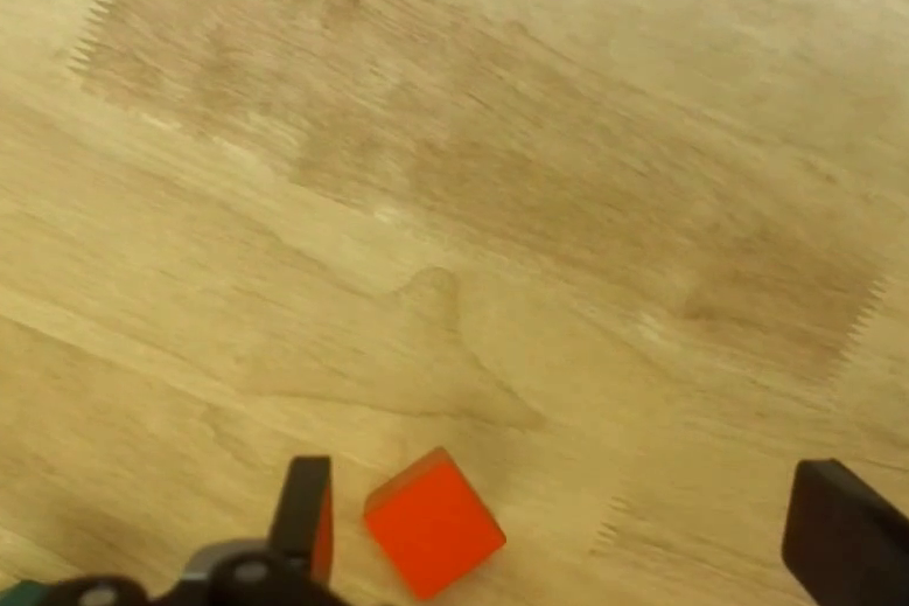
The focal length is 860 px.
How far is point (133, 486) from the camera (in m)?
0.29
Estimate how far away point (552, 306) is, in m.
0.28
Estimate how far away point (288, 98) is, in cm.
27.6
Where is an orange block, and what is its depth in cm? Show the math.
Location: (433, 526)
Edge pixels: (397, 475), (465, 572)
Span in pixels = √((465 − 397)² + (572 − 475)²) = 118 px
True span ≈ 3.6 cm
Depth = focal length × true span / span in pixels = 860 × 3.6 / 118 = 26.2 cm
